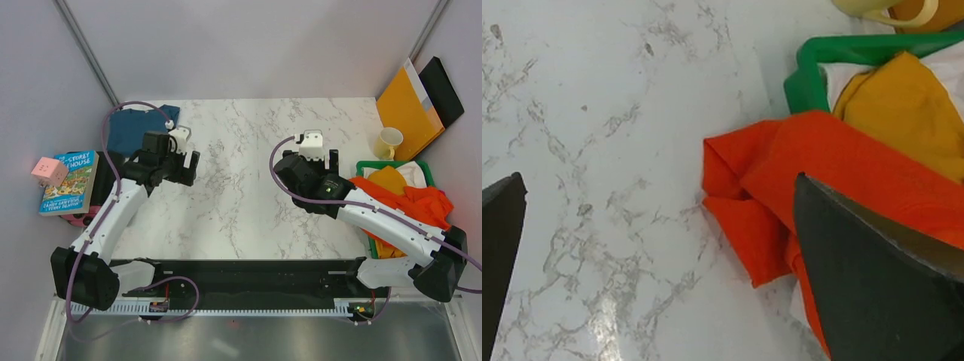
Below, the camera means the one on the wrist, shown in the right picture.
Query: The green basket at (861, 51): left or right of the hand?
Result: right
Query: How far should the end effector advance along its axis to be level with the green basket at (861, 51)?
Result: 23.7 cm
